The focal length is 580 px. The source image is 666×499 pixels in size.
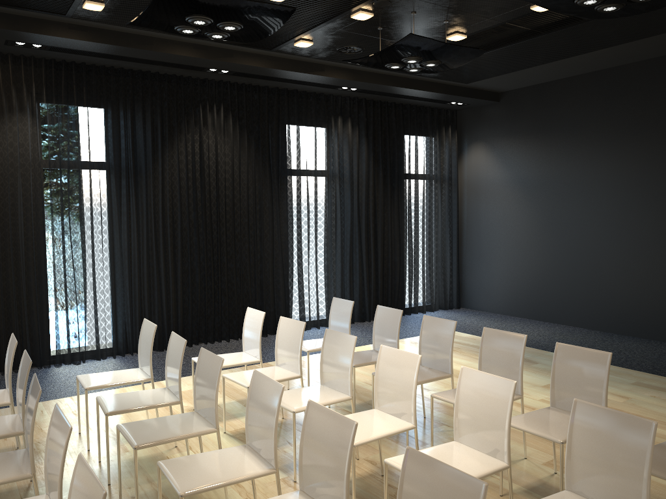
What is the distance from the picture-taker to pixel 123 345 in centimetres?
693

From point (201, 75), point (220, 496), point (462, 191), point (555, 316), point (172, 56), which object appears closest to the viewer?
point (220, 496)

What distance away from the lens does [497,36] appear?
21.3 feet

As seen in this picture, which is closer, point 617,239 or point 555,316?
point 617,239

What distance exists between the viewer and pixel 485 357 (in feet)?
13.7

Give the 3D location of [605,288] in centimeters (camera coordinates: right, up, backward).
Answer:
(383, -54, -810)

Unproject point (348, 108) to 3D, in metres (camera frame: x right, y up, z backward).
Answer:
(0.24, 2.11, -8.66)

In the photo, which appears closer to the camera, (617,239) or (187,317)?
(187,317)

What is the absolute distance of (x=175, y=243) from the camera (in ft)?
24.0

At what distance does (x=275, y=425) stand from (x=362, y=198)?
6.34 meters

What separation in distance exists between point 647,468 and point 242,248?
6.23m

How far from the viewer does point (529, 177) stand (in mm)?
9062

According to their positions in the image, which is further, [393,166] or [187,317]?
[393,166]

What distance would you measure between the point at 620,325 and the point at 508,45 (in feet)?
13.4

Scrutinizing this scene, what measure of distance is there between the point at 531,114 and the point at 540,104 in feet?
0.63

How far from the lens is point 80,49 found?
621cm

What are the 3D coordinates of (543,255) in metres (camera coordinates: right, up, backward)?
(3.25, -0.10, -8.92)

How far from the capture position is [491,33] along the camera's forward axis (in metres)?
6.38

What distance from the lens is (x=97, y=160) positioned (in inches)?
265

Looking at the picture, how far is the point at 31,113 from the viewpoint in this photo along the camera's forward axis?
6.37 m

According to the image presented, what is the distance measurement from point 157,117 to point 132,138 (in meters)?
0.42

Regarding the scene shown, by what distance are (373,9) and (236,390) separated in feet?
12.9

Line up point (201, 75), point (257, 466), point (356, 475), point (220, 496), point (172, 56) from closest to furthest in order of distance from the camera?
point (257, 466) < point (220, 496) < point (356, 475) < point (172, 56) < point (201, 75)
